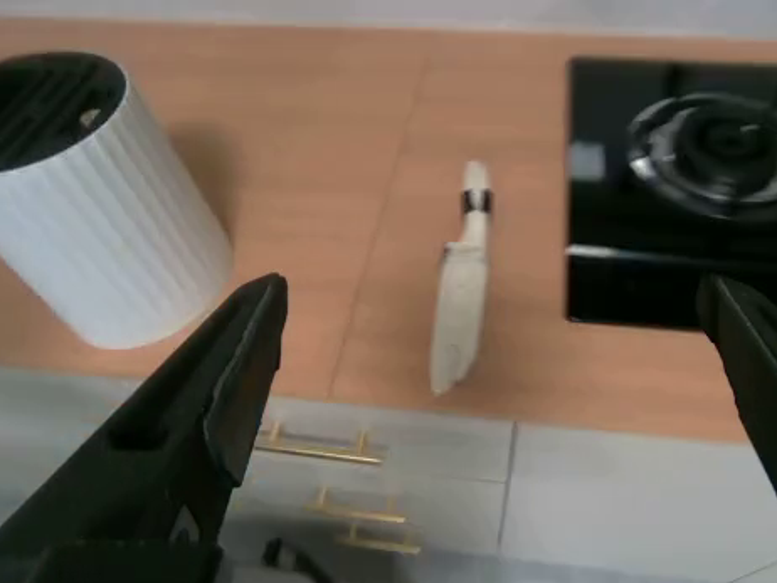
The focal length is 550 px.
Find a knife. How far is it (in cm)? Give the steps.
Position in the image: (461, 278)
Edge pixels: (440, 275), (487, 281)
Size in the image = √((487 − 440)² + (281 − 275)²) = 47 px
Physical size ≈ 4.1 cm
Distance = focal length × physical size / size in the image = 550 × 4.1 / 47 = 48.0 cm
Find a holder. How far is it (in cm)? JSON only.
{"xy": [79, 202], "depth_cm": 36.7}
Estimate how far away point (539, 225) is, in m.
0.520
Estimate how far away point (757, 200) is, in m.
0.529
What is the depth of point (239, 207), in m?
0.550
